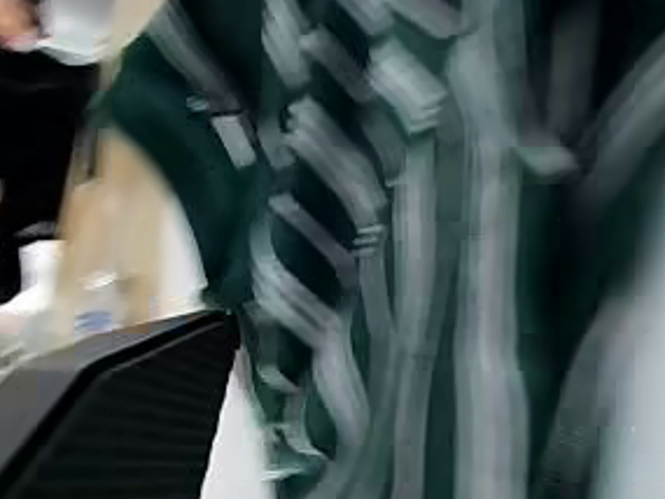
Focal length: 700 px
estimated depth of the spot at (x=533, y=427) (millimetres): 113
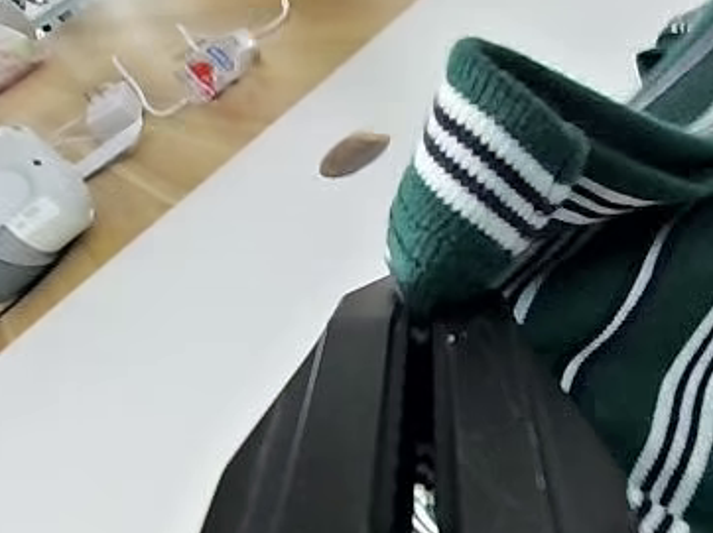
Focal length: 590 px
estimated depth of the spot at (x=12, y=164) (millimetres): 432
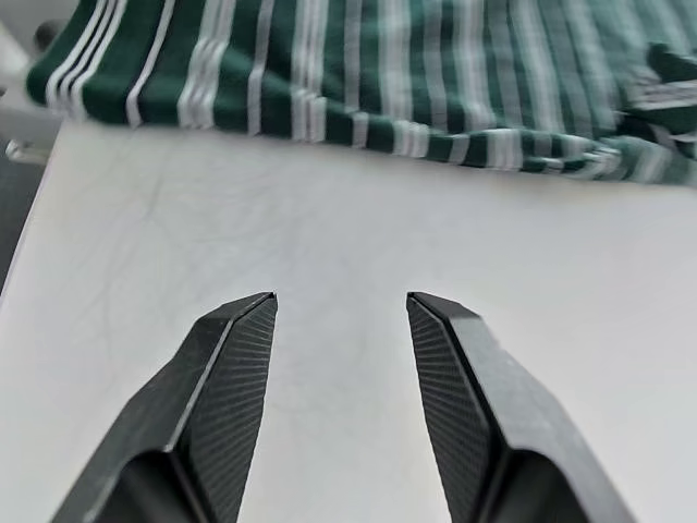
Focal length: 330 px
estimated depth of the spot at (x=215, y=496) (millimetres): 61
